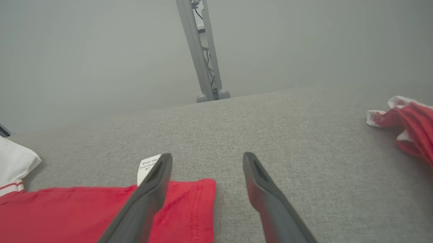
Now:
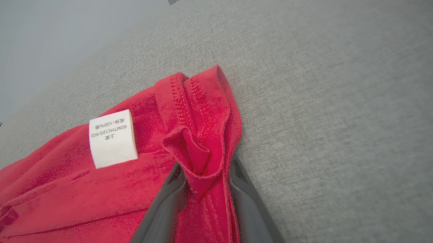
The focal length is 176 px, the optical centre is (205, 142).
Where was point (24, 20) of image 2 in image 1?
[59, 49]
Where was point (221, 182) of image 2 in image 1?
moved
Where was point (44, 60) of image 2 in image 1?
[65, 86]
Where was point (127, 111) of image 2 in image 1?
moved
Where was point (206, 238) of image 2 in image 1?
moved
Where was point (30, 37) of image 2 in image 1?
[59, 64]
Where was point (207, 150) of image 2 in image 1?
moved
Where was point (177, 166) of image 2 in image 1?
moved
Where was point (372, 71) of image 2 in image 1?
out of view
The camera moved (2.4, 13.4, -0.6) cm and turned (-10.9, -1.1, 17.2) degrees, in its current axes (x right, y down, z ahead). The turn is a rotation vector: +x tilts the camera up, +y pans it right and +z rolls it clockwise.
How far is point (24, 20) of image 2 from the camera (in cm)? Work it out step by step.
In image 1: (59, 49)
Lens distortion: too large to triangulate
Depth ≈ 50.9 cm
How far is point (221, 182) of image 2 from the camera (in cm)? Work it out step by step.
In image 1: it moved, so can't triangulate
Depth ≈ 8.0 cm
